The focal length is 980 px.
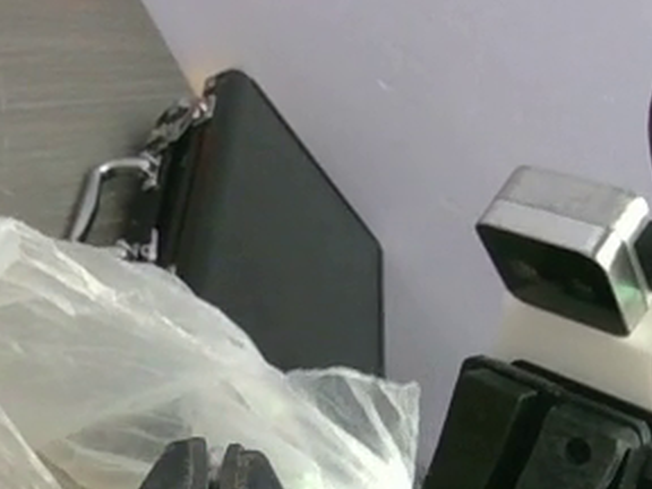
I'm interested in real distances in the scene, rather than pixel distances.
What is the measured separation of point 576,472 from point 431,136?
0.547 meters

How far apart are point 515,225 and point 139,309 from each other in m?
0.131

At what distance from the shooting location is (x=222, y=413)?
16.4 cm

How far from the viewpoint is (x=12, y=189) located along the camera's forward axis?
0.577 m

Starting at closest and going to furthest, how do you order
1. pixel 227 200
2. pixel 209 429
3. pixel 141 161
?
1. pixel 209 429
2. pixel 227 200
3. pixel 141 161

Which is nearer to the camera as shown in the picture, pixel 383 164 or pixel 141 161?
pixel 141 161

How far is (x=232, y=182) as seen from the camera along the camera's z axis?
2.018 feet

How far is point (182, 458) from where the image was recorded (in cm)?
13.3

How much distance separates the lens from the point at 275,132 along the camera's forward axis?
0.712m

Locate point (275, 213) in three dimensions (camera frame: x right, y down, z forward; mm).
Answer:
(-35, -19, 651)

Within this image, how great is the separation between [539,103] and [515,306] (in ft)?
1.583

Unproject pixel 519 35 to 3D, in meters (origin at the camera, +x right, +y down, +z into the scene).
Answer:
(0.139, -0.152, 0.760)

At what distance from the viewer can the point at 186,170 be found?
624 millimetres

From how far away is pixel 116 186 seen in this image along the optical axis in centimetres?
65.6

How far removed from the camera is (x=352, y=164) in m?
0.820

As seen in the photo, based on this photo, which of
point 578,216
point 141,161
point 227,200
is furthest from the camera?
point 141,161

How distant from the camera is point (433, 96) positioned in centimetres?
78.9

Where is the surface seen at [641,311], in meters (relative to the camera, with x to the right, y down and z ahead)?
(0.086, 0.019, 0.278)

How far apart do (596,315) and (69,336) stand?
0.522 ft

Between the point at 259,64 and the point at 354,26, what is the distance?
8.8 centimetres

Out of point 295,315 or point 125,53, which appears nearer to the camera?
point 295,315

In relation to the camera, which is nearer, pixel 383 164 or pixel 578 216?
pixel 578 216

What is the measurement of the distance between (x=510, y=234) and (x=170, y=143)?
434mm
